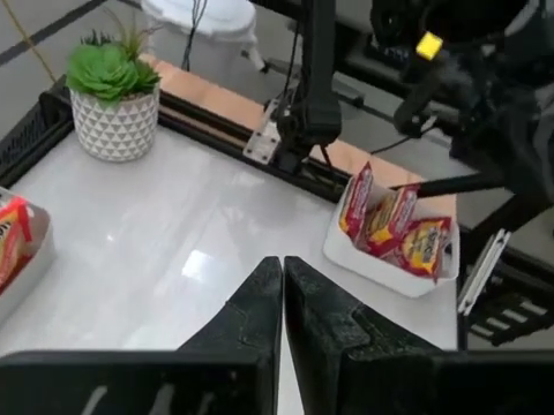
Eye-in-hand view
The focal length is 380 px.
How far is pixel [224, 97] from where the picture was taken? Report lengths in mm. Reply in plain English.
Looking through the camera, pixel [224, 97] is about 783 millimetres away.

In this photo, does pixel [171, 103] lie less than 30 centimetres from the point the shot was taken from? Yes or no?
No.

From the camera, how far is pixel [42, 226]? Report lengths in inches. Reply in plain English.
Pixel [42, 226] lies at roughly 17.6 inches from the camera.

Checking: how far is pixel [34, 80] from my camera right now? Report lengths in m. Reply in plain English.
The range from the camera to pixel [34, 80] is 1.783 metres.

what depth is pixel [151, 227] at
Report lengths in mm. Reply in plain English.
From the lens, pixel [151, 227] is about 562 millimetres away.

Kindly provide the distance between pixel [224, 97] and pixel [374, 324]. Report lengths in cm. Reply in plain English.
Going straight from pixel [224, 97] to pixel [374, 324] covers 77.0 centimetres.

